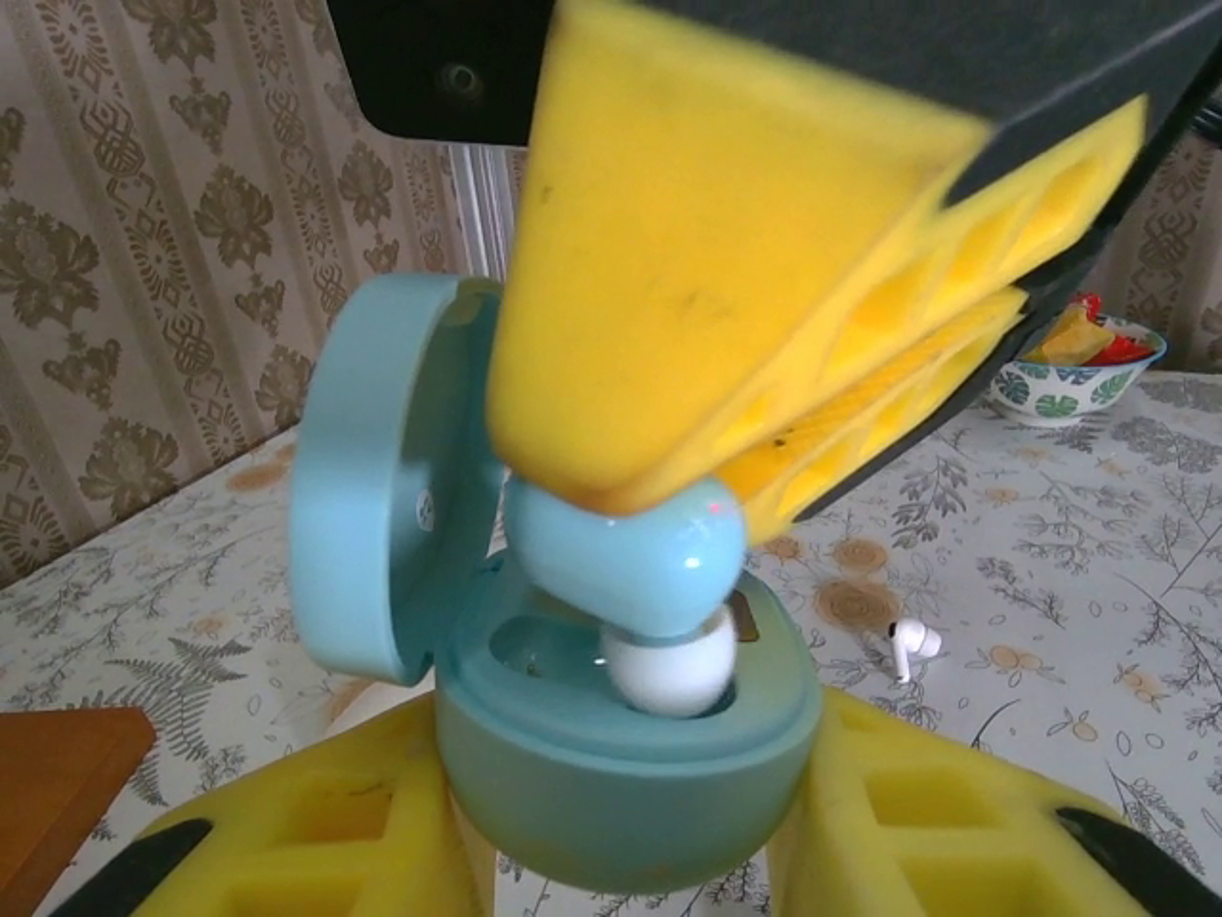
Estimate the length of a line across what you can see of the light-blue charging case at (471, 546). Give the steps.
Physical size ~ 5.5 cm
Opposite edges: (315, 372), (749, 855)
Apparent size = sqrt((749 - 315)**2 + (855 - 372)**2) = 649 px
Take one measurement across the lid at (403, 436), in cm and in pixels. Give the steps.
Physical size ~ 3.5 cm
Opposite edges: (364, 675), (430, 275)
Apparent size = sqrt((430 - 364)**2 + (675 - 275)**2) = 405 px
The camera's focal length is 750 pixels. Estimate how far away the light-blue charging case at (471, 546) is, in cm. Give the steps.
Depth = focal length * physical size / apparent size = 750 * 5.5 / 649 = 6.4 cm
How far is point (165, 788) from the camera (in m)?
0.287
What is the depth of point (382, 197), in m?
0.676
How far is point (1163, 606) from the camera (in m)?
0.331
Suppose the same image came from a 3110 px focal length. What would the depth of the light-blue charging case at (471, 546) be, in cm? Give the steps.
Depth = focal length * physical size / apparent size = 3110 * 5.5 / 649 = 26.4 cm
